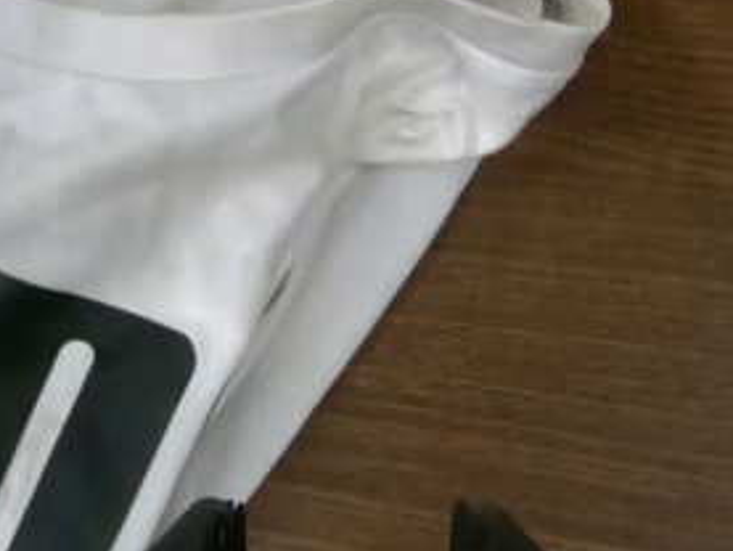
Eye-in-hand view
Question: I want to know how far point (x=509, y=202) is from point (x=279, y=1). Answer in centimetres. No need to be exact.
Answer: around 8 cm

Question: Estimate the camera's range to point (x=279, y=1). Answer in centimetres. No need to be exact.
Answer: around 20 cm

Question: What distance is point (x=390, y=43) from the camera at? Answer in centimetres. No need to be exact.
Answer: around 20 cm

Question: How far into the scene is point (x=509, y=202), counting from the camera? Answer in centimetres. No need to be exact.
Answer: around 22 cm

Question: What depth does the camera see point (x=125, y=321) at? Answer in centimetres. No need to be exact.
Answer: around 21 cm

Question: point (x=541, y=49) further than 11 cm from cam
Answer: yes

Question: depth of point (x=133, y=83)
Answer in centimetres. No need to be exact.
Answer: around 20 cm

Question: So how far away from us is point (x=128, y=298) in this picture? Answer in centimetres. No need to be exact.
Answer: around 21 cm

